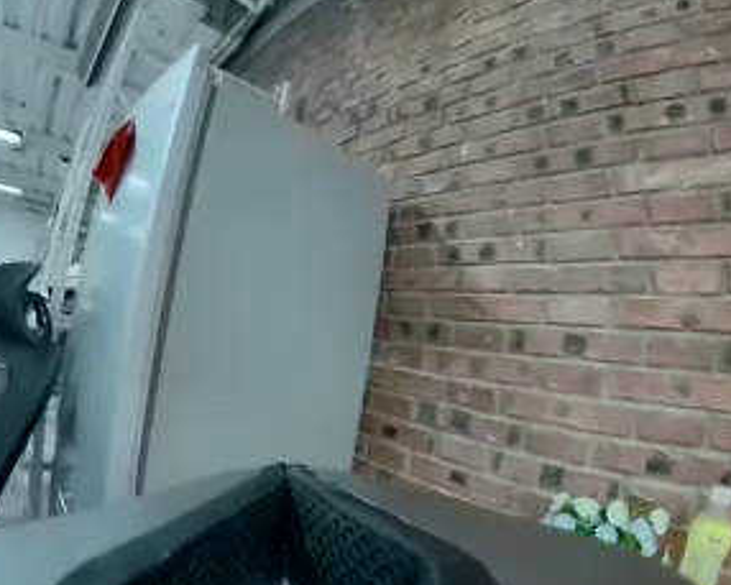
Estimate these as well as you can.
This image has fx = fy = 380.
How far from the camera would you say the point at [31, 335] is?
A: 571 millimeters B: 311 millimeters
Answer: A: 571 millimeters
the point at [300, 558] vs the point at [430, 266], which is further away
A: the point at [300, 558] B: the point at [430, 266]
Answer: B: the point at [430, 266]
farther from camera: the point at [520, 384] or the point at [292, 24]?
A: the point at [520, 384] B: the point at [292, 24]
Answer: B: the point at [292, 24]
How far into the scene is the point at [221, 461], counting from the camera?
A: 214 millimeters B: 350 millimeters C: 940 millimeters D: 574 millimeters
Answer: D: 574 millimeters
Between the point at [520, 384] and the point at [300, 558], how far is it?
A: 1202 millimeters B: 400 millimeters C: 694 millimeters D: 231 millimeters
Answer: C: 694 millimeters
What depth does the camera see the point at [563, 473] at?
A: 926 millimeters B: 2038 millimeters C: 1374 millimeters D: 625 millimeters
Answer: D: 625 millimeters
